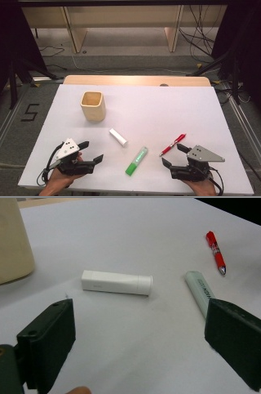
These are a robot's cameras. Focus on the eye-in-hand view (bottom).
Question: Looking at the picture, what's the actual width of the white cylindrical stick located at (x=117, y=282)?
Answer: Just about 24 mm.

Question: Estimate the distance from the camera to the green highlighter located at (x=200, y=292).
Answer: It's about 236 mm away.

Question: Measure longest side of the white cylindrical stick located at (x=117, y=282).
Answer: Roughly 87 mm.

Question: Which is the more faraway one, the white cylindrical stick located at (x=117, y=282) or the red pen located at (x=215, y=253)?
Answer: The red pen, it's more distant.

